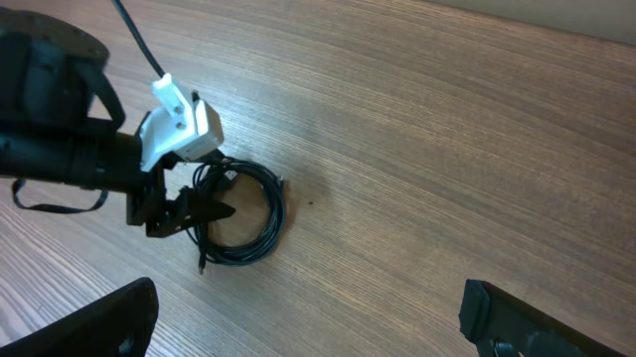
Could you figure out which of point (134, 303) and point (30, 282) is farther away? point (30, 282)
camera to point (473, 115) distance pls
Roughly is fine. 0.37 m
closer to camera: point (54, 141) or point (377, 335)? point (54, 141)
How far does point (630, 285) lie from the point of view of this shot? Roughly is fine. 0.30 m
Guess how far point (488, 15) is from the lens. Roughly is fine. 0.39 m
